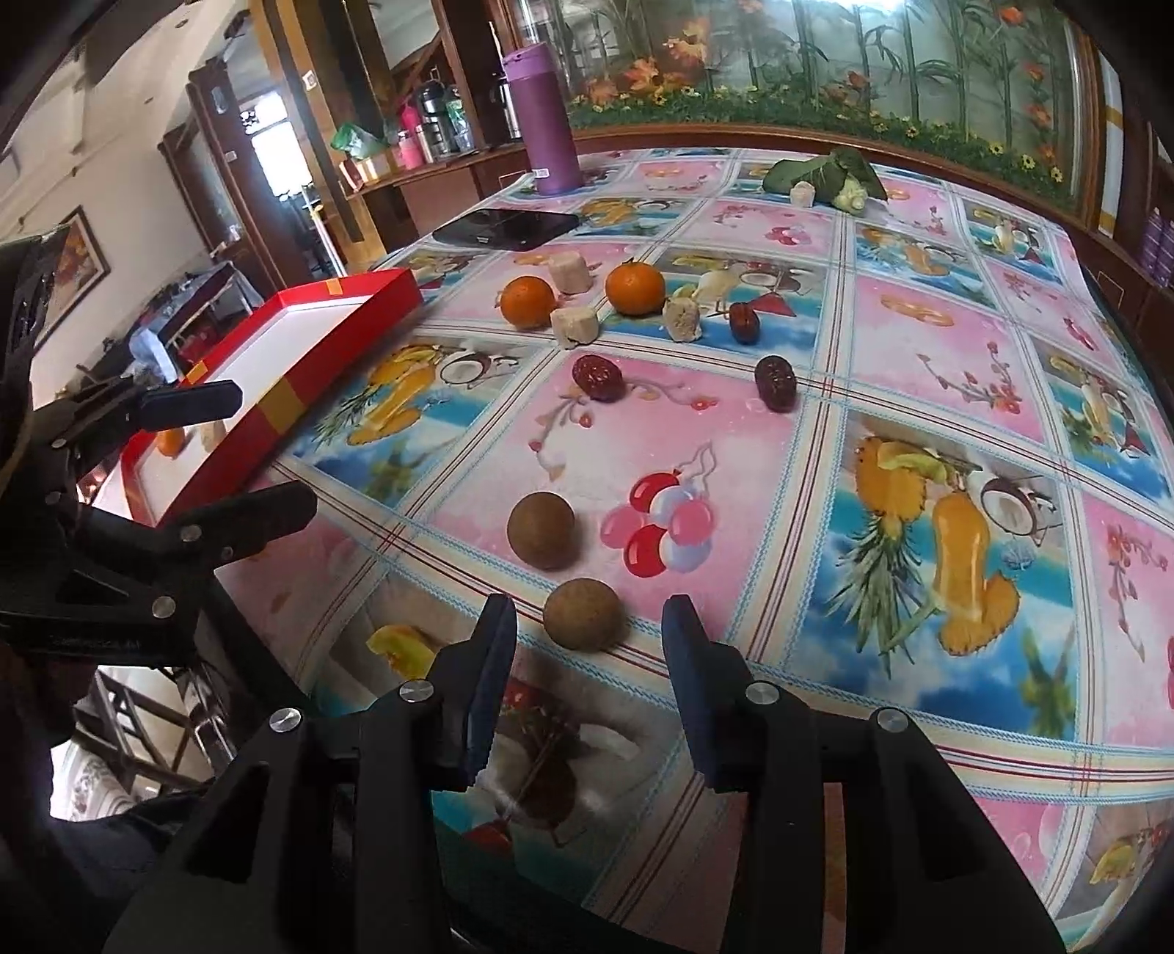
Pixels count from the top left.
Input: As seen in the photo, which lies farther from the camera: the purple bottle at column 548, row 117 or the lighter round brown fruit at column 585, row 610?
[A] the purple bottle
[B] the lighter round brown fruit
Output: [A] the purple bottle
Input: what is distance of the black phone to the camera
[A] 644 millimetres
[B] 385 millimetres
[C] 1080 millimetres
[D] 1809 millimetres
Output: [B] 385 millimetres
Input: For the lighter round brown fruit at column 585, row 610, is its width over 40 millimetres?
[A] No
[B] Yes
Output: [A] No
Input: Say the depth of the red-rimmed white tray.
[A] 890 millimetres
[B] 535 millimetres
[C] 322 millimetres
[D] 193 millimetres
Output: [C] 322 millimetres
